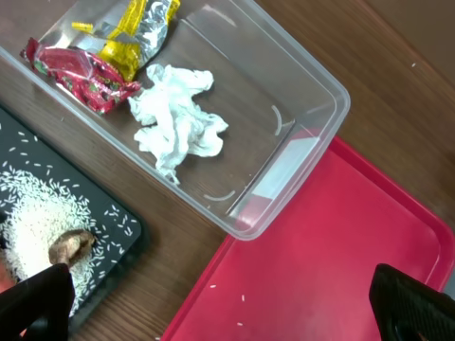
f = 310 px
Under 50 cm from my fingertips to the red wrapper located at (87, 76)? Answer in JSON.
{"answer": true}
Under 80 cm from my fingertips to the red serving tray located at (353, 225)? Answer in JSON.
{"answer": true}
